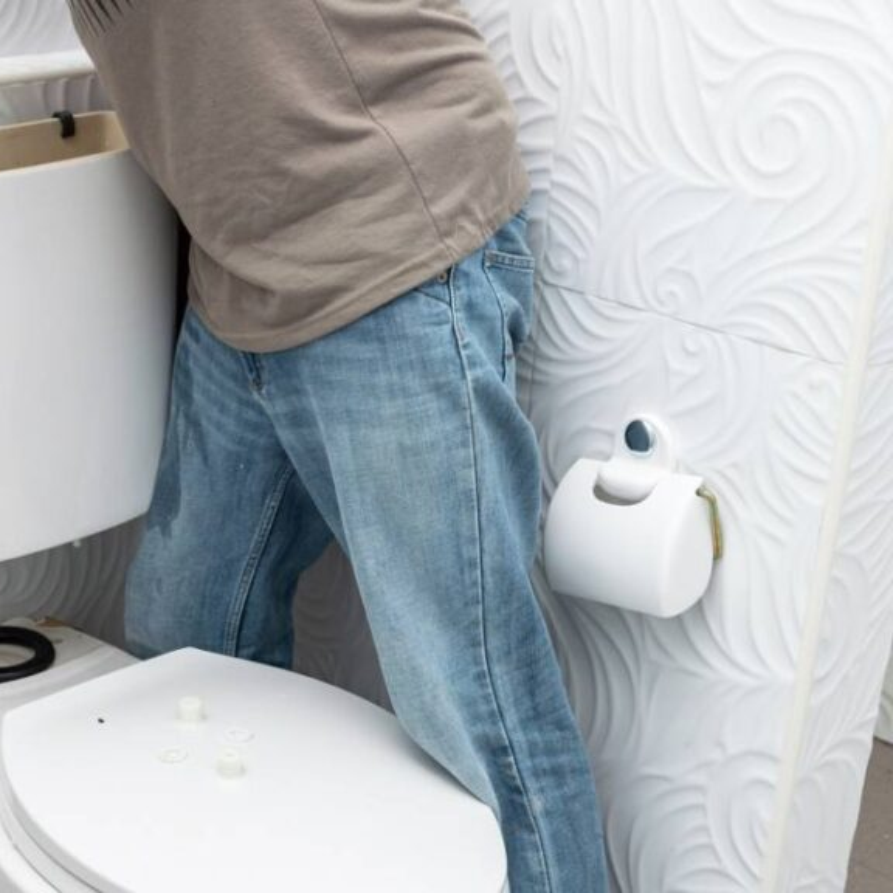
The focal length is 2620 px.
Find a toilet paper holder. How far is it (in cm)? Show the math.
Pixel: (634, 526)
Opposite edges: (627, 610), (645, 416)
Size in the image = √((645 − 627)² + (610 − 416)²) = 195 px
Physical size ≈ 16.2 cm
Distance = focal length × physical size ÷ size in the image = 2620 × 16.2 ÷ 195 = 217.7 cm
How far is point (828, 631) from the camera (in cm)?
213.1
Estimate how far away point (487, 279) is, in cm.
218.8
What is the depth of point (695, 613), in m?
2.201
